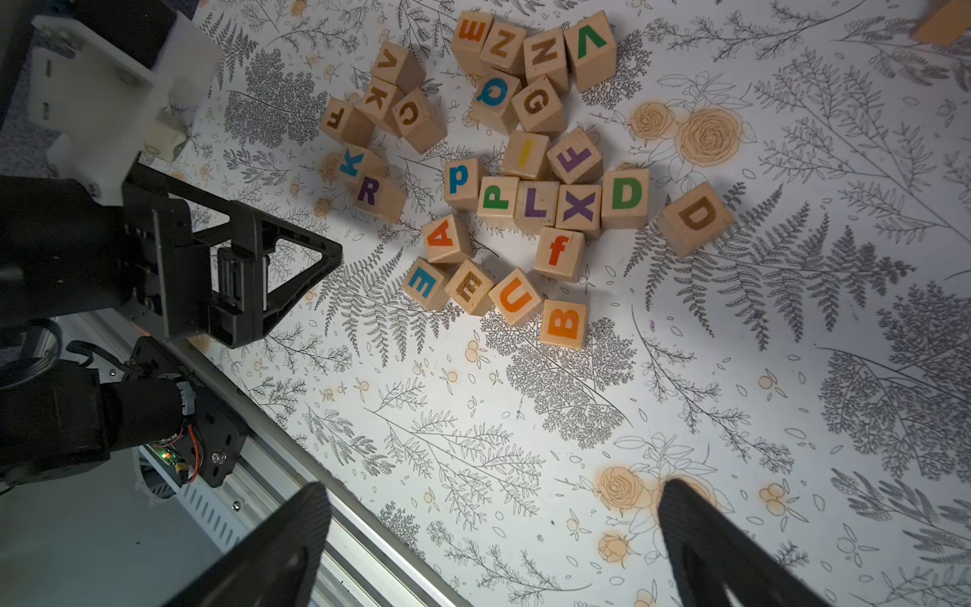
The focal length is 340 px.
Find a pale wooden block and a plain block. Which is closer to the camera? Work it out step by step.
Pale wooden block: pixel (564, 317), depth ≈ 23.1 cm
Plain block: pixel (349, 127), depth ≈ 30.7 cm
Depths: 23.1 < 30.7
Closer: pale wooden block
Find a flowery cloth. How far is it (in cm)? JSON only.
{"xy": [770, 372], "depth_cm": 21.7}
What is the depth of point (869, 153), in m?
0.21
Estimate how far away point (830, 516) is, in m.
0.20
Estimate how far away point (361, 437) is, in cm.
30.7
